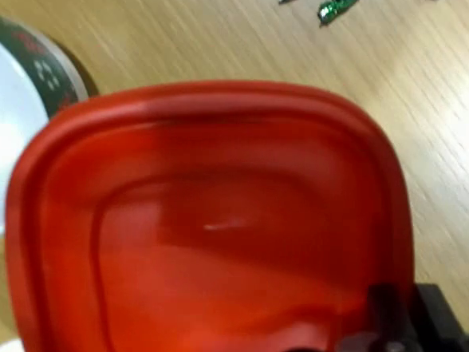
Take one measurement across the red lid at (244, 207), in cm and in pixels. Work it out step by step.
True size: about 12.4 cm
Opposite edges: (16, 319), (386, 139)
Apparent size = sqrt((386 - 16)^2 + (319 - 139)^2) = 411 px
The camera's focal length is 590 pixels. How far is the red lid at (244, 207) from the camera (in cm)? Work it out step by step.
Depth = focal length * true size / apparent size = 590 * 12.4 / 411 = 17.8 cm
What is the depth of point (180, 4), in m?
0.35
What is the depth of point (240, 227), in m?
0.19
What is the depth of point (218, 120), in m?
0.17
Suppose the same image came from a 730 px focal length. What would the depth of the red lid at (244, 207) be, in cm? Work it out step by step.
Depth = focal length * true size / apparent size = 730 * 12.4 / 411 = 22.0 cm
